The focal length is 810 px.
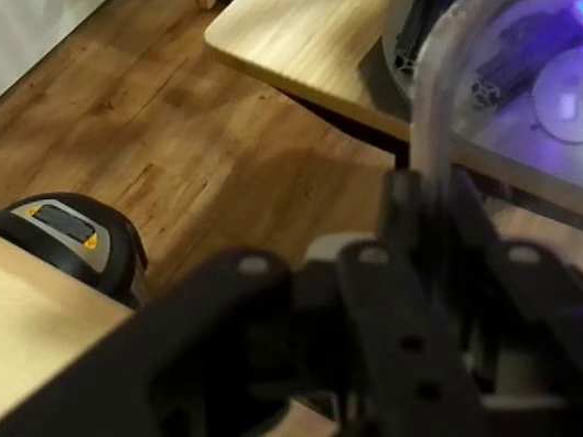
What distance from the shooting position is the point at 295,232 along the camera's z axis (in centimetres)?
153.7

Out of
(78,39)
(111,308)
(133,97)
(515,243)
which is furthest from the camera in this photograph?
(78,39)

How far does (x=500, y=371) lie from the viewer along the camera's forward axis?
130mm

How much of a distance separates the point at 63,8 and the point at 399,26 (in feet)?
4.588

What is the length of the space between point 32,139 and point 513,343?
5.590ft

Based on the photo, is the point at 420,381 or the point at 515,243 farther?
the point at 515,243

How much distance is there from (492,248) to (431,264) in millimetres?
19

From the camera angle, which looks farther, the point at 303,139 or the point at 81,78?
the point at 81,78

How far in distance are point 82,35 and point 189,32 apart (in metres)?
0.258

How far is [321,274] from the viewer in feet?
0.432

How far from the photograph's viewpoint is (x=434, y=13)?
24.03 inches

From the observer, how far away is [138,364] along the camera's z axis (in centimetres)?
10.3

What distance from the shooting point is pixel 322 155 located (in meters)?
1.648

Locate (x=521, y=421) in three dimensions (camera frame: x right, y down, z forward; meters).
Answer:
(0.027, 0.024, 0.098)

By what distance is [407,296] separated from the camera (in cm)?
11.8

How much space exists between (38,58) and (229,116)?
49.1cm

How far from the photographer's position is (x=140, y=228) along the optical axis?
156.2cm

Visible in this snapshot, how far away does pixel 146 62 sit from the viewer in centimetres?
184.0

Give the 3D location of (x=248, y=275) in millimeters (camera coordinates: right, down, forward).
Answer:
(-6, 8, 121)

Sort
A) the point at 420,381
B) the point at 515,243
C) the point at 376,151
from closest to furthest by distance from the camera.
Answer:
the point at 420,381 < the point at 515,243 < the point at 376,151

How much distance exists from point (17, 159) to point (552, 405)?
5.569 feet

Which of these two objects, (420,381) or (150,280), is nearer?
(420,381)

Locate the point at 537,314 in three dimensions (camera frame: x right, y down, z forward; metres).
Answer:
(0.034, 0.013, 0.116)
